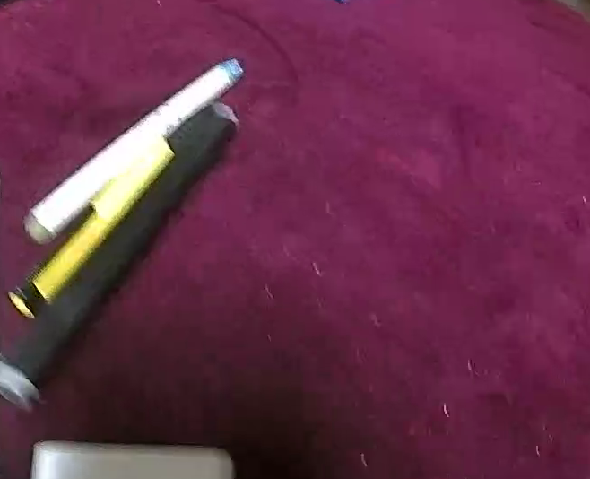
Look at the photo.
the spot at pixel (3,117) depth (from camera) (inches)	8.6
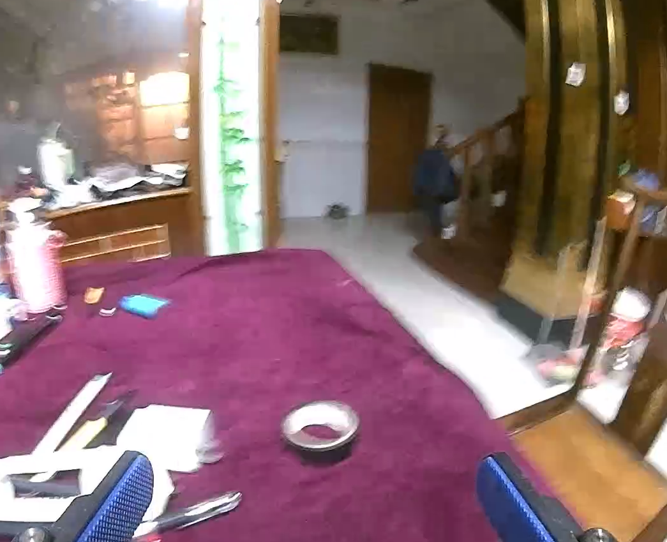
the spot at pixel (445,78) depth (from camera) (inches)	182.0
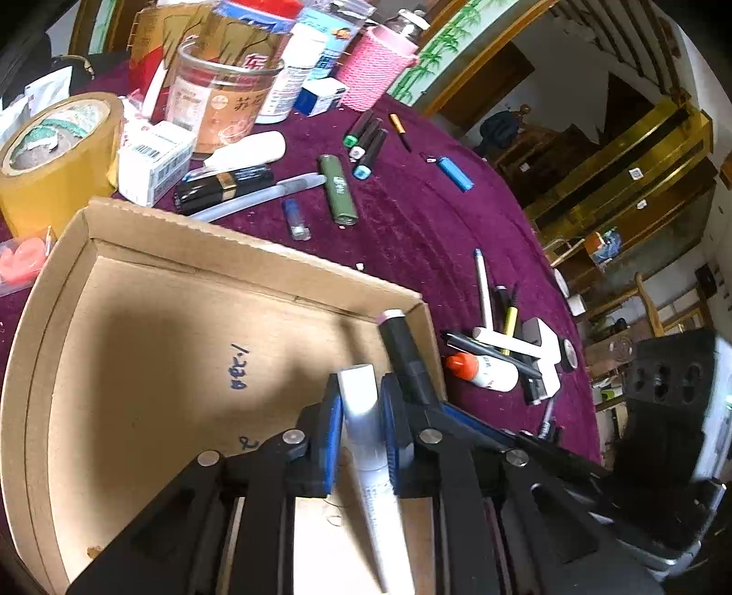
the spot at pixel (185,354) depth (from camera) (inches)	4.5
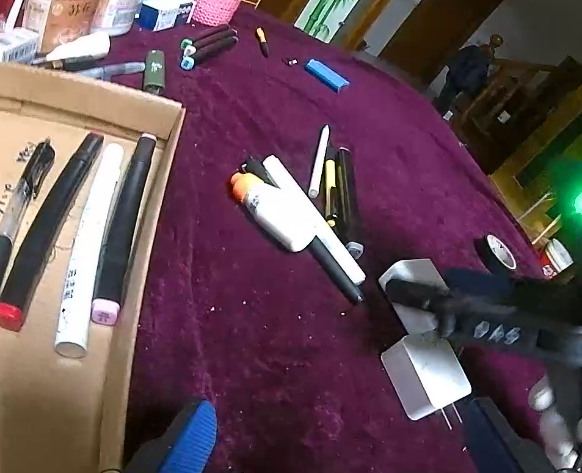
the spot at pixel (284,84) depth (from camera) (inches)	18.0
